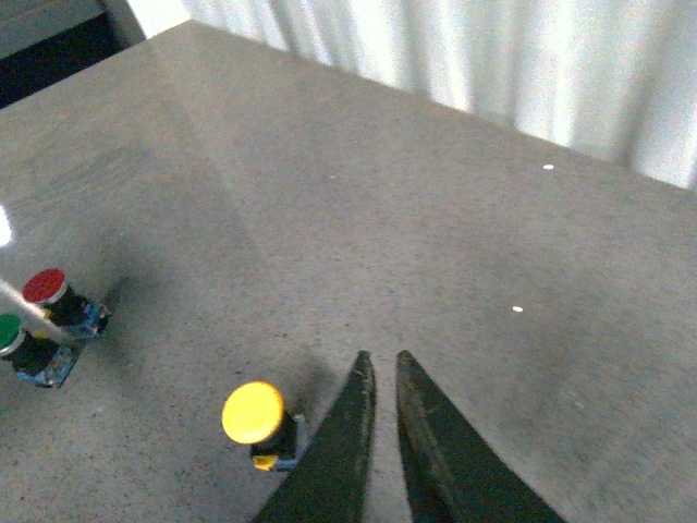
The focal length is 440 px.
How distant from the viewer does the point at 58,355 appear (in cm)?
39.4

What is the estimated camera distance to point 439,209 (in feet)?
1.422

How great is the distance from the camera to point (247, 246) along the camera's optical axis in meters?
0.462

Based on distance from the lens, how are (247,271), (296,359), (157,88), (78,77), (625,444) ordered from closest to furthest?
(625,444) < (296,359) < (247,271) < (157,88) < (78,77)

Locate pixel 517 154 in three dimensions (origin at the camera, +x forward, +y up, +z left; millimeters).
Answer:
(471, 123, -184)

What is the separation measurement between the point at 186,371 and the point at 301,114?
15.37 inches

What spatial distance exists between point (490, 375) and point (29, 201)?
2.113 feet

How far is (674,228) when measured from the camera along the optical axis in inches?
14.39

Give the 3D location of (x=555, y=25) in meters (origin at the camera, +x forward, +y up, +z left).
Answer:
(0.396, 0.222, -0.191)

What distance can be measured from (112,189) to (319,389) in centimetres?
43.7

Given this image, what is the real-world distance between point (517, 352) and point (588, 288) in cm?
8.4

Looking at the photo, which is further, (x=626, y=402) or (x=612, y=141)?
(x=612, y=141)

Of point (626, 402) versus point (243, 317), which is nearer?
point (626, 402)

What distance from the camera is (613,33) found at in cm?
37.2

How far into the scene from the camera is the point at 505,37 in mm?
453

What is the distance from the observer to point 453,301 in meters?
0.357

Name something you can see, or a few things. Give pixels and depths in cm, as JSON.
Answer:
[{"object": "green button", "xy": [9, 338], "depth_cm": 36.0}, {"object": "red button", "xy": [50, 292], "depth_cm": 39.0}]

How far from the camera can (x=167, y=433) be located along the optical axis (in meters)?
0.342
